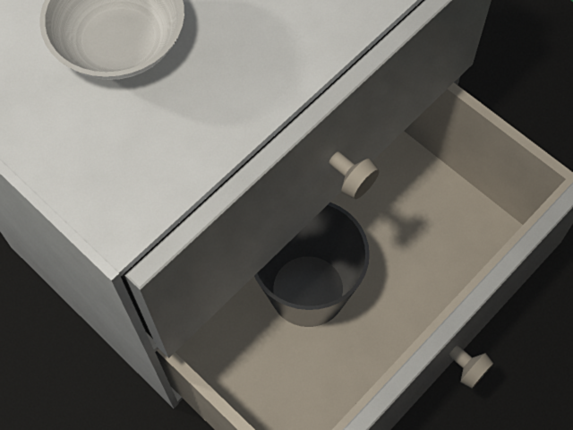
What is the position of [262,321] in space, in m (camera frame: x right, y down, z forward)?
(-0.019, 0.087, 0.794)

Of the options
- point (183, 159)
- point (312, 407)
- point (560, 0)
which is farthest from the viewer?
point (560, 0)

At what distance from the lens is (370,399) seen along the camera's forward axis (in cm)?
66.1

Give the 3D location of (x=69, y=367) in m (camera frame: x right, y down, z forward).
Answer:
(-0.176, 0.124, 0.788)

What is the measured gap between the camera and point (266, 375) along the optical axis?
775 millimetres

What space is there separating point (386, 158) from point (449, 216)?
3.02 inches

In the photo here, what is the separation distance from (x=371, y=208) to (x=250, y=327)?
0.484 ft

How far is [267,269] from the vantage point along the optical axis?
779mm

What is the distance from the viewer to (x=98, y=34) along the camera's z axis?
1.891 ft

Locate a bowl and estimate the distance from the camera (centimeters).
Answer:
(110,34), 57.6 centimeters

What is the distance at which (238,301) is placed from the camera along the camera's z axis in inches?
31.56

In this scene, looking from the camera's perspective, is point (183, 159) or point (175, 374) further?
point (175, 374)

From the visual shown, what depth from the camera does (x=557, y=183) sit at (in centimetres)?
74.2

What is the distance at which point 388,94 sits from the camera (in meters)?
0.63

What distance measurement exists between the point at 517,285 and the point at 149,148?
35.9 centimetres

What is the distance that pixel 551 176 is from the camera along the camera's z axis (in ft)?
2.43

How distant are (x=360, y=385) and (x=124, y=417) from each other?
188 mm

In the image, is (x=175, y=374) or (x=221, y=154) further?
(x=175, y=374)
